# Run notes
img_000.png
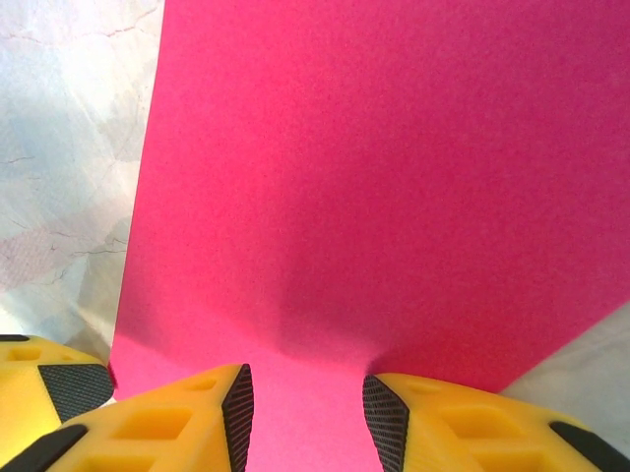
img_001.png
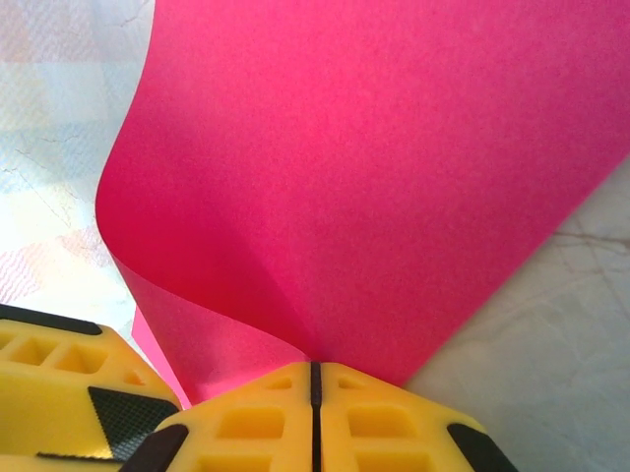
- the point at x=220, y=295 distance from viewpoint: 11 cm.
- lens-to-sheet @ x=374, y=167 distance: 7 cm.
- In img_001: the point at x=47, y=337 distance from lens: 10 cm.
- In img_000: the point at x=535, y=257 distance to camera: 6 cm.
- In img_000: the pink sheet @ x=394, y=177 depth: 7 cm.
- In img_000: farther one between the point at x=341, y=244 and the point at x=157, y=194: The point at x=157, y=194.
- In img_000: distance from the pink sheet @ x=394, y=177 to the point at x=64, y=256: 12 cm.
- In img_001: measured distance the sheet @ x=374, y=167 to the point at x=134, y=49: 8 cm.
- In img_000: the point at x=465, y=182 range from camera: 6 cm.
